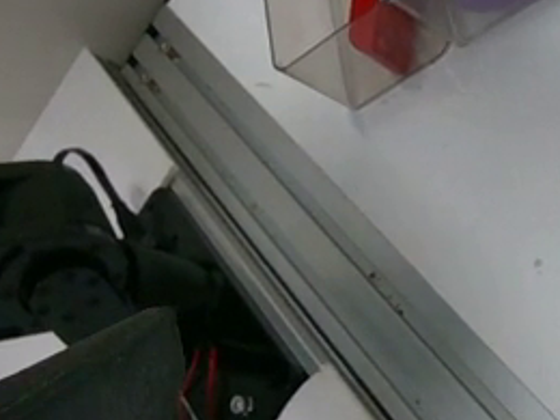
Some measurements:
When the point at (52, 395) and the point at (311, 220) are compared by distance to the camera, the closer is the point at (52, 395).
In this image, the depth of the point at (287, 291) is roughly five hundred three millimetres.
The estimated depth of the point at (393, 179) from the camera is four hundred fifty-seven millimetres.
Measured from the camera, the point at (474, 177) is four hundred eighteen millimetres away.
